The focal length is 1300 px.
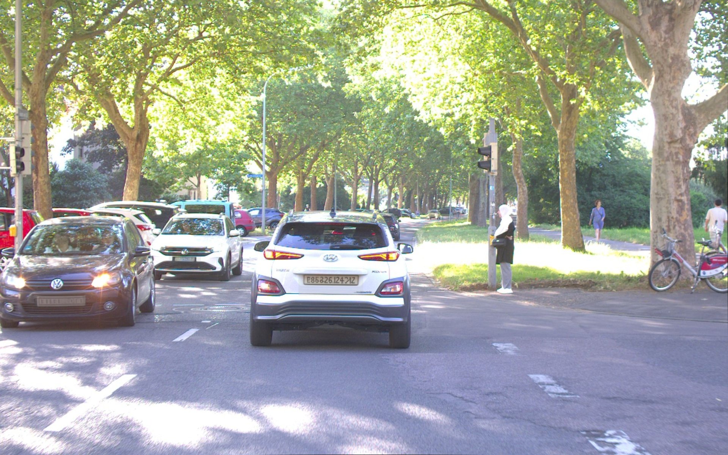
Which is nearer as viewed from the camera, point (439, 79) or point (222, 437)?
point (222, 437)

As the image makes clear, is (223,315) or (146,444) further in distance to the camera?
(223,315)

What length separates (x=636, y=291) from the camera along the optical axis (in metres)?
24.1

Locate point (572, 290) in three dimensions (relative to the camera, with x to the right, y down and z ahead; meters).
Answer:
(4.08, 1.30, 25.15)

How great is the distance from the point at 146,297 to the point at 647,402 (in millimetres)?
8565

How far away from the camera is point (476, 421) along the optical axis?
992 cm

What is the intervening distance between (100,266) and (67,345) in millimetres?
2066

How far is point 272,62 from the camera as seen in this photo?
4167 centimetres

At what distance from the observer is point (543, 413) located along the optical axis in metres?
10.1

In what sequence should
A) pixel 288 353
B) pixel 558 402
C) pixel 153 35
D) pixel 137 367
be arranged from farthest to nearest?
pixel 153 35 > pixel 288 353 > pixel 137 367 > pixel 558 402

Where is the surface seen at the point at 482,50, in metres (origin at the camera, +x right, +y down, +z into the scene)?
(4.17, -5.93, 44.98)

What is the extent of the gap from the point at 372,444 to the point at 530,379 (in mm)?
3793

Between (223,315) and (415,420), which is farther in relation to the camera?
(223,315)

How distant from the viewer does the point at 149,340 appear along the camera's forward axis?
15.6m

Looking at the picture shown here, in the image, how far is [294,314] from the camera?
44.9 feet

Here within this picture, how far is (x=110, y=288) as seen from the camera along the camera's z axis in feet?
54.8

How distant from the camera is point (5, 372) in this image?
1245 centimetres

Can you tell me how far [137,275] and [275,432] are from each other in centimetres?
816

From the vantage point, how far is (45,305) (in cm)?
1618

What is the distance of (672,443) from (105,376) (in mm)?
5589

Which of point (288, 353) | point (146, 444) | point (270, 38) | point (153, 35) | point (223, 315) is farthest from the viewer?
point (270, 38)

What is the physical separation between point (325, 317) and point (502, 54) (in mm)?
33033

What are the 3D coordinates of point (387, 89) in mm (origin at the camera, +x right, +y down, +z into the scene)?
(1271, -6558, 64449)
